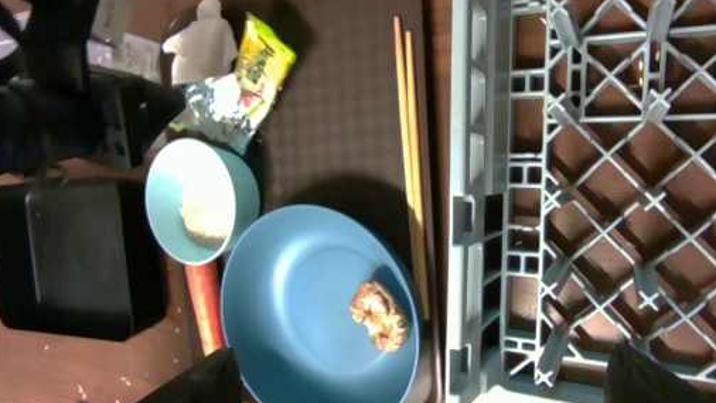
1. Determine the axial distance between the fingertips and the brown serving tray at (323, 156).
0.335 metres
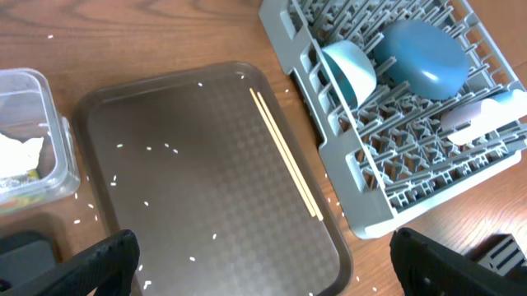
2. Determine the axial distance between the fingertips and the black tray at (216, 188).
0.258 metres
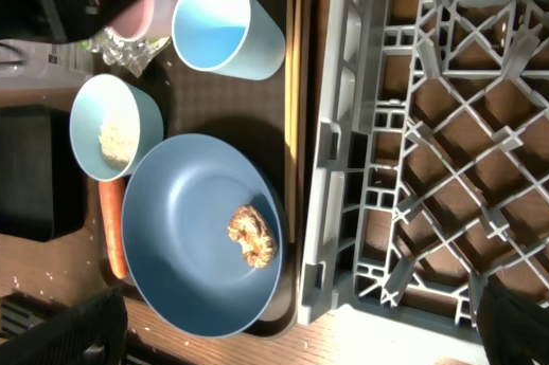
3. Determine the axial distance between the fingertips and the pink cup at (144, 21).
0.250 metres
